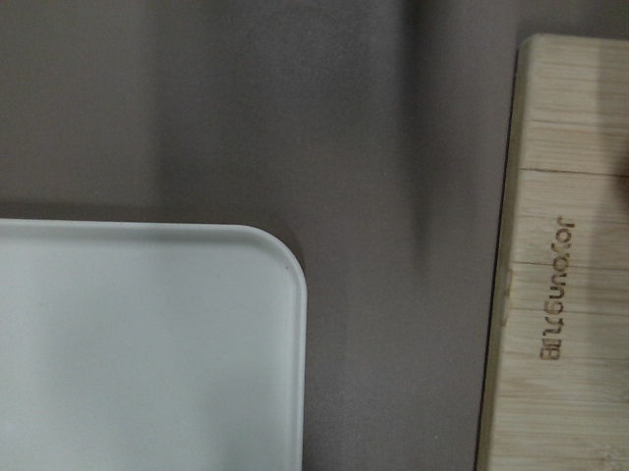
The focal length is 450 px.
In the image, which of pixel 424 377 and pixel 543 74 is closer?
pixel 543 74

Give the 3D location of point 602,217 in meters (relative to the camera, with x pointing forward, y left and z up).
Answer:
(0.217, -0.137, 0.008)

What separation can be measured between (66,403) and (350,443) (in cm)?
15.1

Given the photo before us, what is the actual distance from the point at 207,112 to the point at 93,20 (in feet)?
0.230

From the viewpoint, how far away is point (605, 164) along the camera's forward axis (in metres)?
0.215

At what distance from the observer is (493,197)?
0.759ft

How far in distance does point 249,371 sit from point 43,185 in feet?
0.459

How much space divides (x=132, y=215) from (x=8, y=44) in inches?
4.00

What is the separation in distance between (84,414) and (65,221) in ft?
0.335

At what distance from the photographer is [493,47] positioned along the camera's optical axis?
22.5 centimetres

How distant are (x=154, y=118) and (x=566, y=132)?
19.8 cm

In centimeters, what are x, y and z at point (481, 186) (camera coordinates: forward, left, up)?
(23.1, -8.4, 2.4)

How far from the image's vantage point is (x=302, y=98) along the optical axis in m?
0.226

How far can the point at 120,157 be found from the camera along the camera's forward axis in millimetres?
227

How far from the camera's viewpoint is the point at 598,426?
22.6 centimetres

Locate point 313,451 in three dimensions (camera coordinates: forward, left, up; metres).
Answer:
(0.242, 0.001, -0.116)

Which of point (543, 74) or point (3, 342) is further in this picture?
point (3, 342)

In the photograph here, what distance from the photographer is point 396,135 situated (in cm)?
22.8

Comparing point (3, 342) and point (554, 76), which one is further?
point (3, 342)

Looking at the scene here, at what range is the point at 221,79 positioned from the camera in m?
0.224

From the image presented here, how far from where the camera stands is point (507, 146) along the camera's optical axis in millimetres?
229
